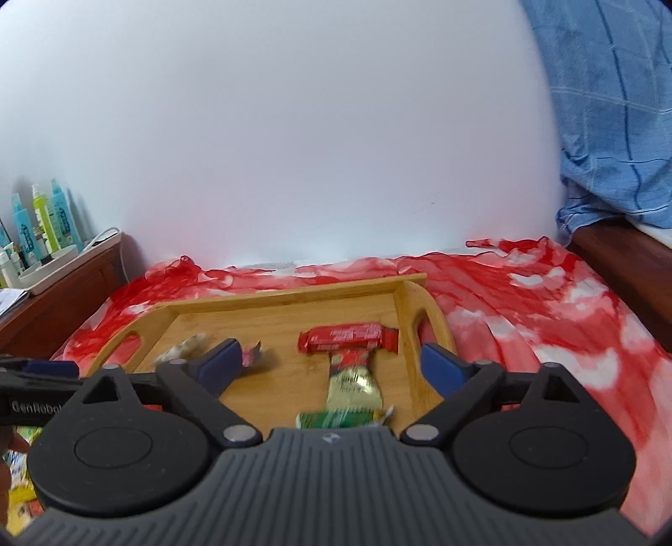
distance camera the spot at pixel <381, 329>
That's 28.4 cm.
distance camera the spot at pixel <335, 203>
That's 56.0 cm.
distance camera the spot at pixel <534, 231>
That's 51.1 cm.
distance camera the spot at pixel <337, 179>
That's 54.0 cm.
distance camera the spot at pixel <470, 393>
That's 7.1 cm.
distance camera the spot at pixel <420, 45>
That's 41.3 cm.
